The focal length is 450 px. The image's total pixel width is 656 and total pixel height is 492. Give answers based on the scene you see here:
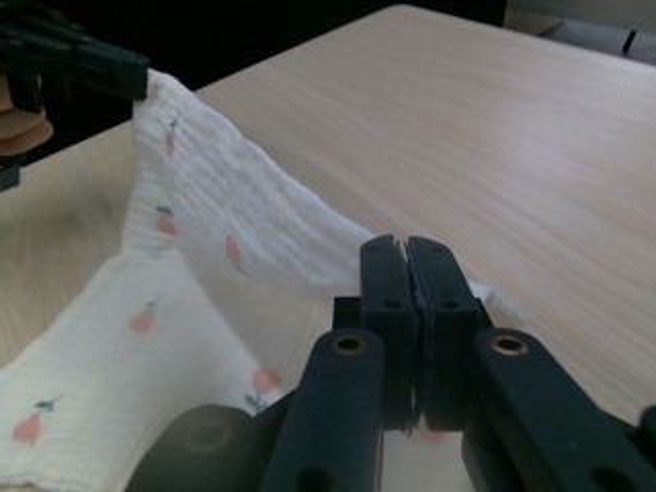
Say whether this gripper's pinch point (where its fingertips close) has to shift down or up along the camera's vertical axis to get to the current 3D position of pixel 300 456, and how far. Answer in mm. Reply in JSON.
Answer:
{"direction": "down", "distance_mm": 16}

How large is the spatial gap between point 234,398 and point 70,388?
4.10 inches

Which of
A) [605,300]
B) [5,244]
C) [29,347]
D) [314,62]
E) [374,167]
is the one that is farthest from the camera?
[314,62]

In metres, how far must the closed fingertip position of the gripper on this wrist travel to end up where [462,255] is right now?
0.17

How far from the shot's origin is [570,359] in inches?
8.17

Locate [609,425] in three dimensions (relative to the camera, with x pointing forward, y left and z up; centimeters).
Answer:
(4.9, -3.3, -2.1)

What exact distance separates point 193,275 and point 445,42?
1.262 ft

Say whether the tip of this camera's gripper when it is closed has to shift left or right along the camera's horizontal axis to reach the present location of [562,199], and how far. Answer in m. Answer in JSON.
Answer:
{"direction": "right", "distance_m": 0.138}

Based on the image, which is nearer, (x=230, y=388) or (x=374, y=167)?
(x=230, y=388)

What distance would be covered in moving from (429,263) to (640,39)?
6.559 ft

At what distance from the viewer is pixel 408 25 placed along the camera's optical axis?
55.3 centimetres

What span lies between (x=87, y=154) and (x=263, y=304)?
1.074ft

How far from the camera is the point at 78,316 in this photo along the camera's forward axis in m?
0.31

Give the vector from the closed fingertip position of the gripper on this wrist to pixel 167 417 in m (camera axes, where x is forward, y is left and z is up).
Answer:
(0.127, 0.101, -0.083)

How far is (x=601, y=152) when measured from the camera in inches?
12.08

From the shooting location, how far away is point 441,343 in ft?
0.24

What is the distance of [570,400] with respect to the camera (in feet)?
0.18

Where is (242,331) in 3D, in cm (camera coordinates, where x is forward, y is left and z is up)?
(26.8, 4.9, -5.0)

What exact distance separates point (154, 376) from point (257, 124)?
0.894ft

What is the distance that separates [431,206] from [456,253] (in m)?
0.05

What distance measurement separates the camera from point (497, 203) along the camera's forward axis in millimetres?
294

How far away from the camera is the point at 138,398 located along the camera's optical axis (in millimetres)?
252

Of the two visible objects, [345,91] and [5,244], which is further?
[345,91]

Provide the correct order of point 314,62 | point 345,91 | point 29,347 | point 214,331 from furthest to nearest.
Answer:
point 314,62 → point 345,91 → point 29,347 → point 214,331

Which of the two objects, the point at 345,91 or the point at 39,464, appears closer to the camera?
the point at 39,464

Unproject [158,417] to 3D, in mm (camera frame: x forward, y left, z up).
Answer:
(240, 88, -90)

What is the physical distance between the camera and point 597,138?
0.32 m
